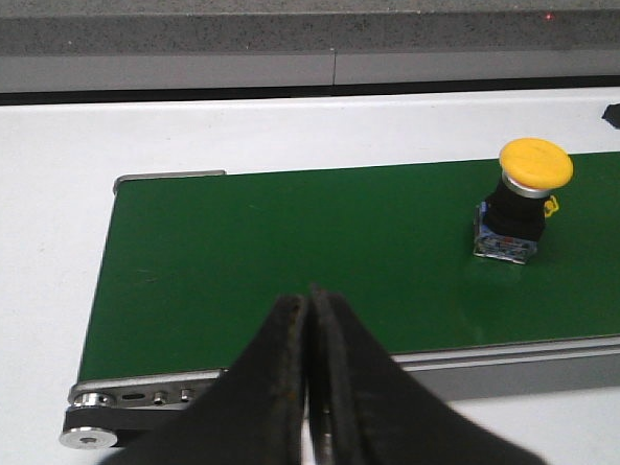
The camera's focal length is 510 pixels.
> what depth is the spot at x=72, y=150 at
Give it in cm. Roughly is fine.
Depth: 48 cm.
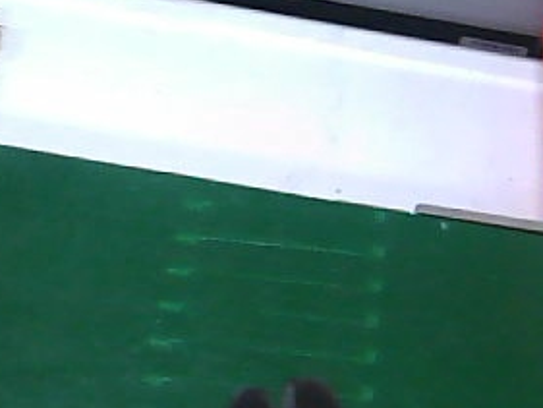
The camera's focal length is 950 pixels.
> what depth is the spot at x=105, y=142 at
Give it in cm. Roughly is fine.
Depth: 47 cm.
